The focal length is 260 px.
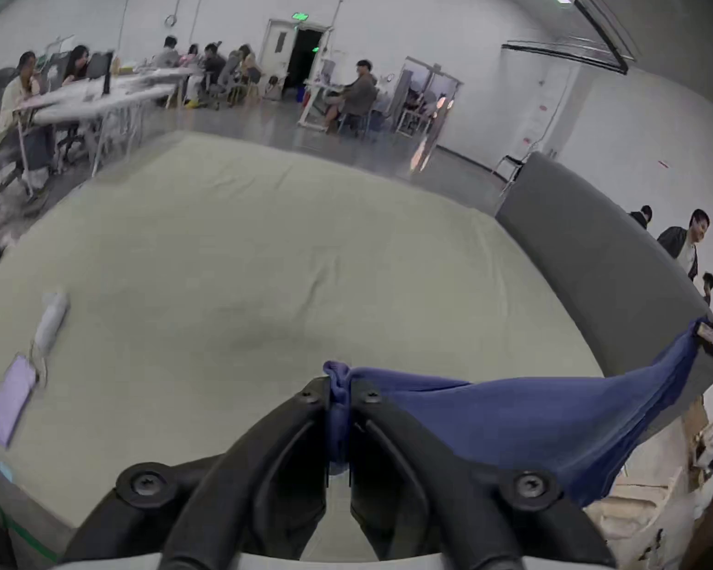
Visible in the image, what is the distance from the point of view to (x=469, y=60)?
474.6 centimetres

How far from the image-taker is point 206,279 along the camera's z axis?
0.48 metres

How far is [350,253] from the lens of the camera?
0.71 m

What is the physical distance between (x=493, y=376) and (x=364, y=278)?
1.323 feet

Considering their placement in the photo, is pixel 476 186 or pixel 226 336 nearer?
pixel 226 336

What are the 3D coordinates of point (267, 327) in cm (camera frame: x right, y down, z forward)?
(-16.3, 8.2, 46.4)

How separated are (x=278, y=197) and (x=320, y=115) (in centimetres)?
391.4

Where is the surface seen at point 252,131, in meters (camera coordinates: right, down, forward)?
(-1.357, -2.026, 2.885)

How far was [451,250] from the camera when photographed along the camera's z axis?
3.061 feet

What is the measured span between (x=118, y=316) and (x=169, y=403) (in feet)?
0.66

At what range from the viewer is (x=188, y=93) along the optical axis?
2.89 metres

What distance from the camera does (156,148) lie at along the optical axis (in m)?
0.81

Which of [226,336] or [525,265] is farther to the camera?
[525,265]

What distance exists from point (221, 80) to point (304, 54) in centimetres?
301.4

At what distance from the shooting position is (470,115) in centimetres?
587.6

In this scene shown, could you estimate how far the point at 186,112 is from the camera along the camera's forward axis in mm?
2929

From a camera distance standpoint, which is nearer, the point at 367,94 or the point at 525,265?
the point at 525,265

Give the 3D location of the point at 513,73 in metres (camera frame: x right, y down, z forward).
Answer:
(4.585, -5.759, 4.856)

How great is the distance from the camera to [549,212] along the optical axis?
3.536ft

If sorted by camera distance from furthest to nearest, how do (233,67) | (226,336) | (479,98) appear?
(479,98)
(233,67)
(226,336)

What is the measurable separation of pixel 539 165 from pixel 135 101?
1.96 metres

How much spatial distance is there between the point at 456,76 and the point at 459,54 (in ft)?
2.16

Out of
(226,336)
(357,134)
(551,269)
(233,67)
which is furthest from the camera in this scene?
(357,134)
